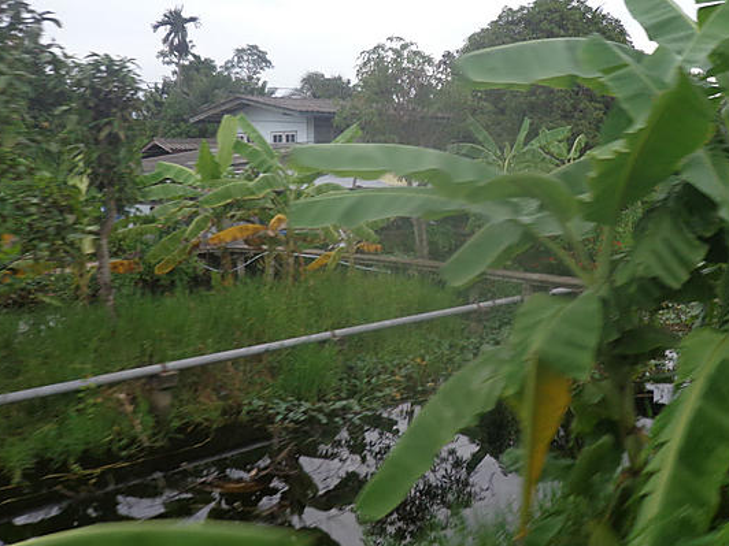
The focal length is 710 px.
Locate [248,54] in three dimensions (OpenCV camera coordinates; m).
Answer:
(-11.37, -21.80, 70.30)

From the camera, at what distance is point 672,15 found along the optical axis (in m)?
3.07

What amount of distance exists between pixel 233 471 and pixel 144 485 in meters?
0.52

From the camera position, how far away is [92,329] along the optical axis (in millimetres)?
5861

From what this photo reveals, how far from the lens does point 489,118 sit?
11.0 m

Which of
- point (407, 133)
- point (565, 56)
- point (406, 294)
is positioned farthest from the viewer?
point (407, 133)

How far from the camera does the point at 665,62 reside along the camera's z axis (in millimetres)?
2664

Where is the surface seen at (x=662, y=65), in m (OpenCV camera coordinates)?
(1.19, -0.83, 2.65)

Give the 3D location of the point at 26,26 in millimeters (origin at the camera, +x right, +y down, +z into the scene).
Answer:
(-2418, -1794, 5299)

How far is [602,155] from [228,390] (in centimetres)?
374

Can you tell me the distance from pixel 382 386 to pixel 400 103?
6.41 metres

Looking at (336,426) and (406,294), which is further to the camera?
(406,294)

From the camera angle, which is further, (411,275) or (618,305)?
(411,275)

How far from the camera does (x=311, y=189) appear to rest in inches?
319

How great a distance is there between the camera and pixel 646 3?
3.20 m

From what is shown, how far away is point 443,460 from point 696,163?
9.98ft

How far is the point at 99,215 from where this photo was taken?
22.1 ft

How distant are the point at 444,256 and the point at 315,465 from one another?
6.26 metres

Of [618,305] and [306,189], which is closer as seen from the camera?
[618,305]

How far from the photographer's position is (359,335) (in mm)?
6341

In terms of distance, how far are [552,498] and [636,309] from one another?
1.17m

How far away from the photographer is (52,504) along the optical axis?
4.36 m

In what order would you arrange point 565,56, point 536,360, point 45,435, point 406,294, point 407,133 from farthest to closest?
point 407,133
point 406,294
point 45,435
point 565,56
point 536,360
